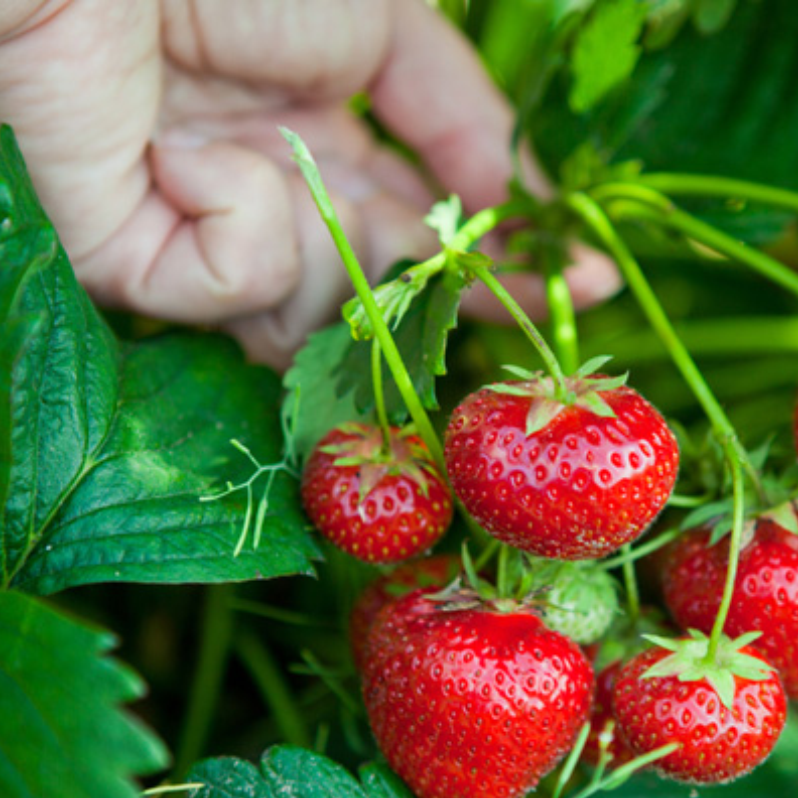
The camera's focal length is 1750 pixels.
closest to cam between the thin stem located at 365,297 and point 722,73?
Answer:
thin stem located at 365,297
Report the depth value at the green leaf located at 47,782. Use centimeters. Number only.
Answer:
21.3
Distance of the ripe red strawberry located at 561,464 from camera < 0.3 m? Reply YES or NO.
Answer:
YES.
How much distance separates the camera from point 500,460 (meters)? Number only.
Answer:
0.234
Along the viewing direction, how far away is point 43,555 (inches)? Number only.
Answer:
9.8
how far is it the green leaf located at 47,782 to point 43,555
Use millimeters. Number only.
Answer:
46
